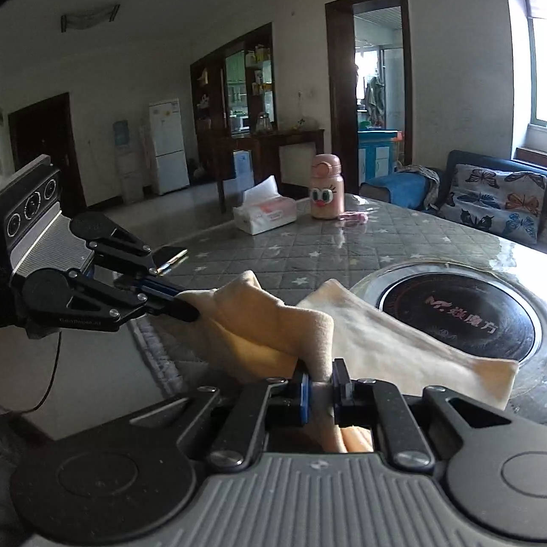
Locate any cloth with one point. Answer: (404, 348)
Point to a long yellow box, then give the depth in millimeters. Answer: I don't see a long yellow box.
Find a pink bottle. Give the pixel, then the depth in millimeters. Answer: (327, 189), 711 mm
